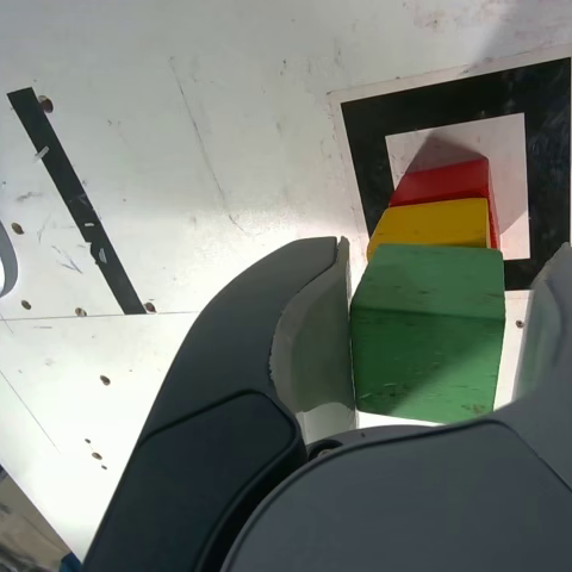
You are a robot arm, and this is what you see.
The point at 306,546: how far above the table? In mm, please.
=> about 193 mm
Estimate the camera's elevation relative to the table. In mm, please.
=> about 220 mm
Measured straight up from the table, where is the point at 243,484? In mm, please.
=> about 186 mm
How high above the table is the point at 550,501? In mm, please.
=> about 183 mm
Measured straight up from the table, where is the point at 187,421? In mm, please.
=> about 179 mm
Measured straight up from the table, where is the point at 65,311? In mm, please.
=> about 0 mm
